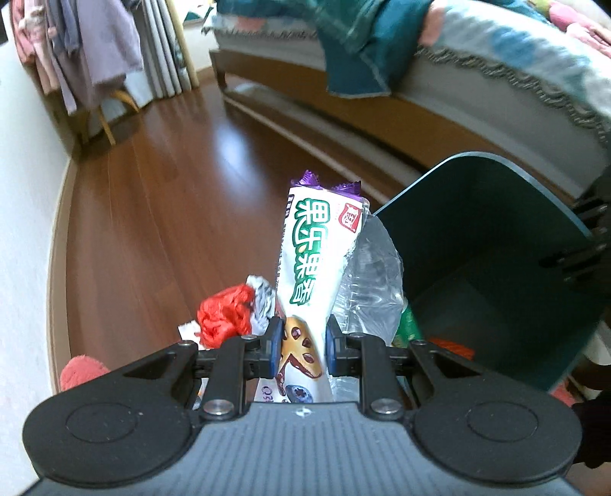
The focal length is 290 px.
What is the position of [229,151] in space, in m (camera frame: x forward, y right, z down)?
(0.862, -0.243, -0.332)

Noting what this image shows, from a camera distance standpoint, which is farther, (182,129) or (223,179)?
(182,129)

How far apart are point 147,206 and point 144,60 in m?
1.038

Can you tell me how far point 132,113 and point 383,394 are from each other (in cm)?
176.1

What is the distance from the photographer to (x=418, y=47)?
0.332 m

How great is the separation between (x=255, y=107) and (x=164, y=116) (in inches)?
21.38

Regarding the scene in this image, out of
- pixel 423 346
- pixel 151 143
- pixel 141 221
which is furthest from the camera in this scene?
pixel 151 143

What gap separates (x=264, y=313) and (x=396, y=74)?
46.6 cm

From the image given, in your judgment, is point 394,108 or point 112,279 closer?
point 394,108

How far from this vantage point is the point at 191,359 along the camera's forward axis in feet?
0.274

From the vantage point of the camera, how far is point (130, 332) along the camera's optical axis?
1.670 feet

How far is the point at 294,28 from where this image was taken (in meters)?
0.513

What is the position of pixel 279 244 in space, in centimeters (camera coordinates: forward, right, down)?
(60.7, -5.4, -2.2)

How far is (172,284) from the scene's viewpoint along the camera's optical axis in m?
0.573

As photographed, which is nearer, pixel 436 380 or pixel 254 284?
pixel 436 380

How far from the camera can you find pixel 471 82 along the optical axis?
1.001ft

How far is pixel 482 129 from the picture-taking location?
340 mm

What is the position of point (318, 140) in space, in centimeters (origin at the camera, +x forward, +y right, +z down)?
(77.5, 3.7, -32.7)

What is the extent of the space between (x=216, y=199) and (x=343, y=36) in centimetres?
50.3

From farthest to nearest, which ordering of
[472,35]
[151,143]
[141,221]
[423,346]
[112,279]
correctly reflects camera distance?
[151,143] → [141,221] → [112,279] → [472,35] → [423,346]

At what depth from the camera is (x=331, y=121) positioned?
0.770 meters

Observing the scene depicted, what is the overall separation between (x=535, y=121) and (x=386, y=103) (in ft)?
0.906

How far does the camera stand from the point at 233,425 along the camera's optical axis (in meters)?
0.054
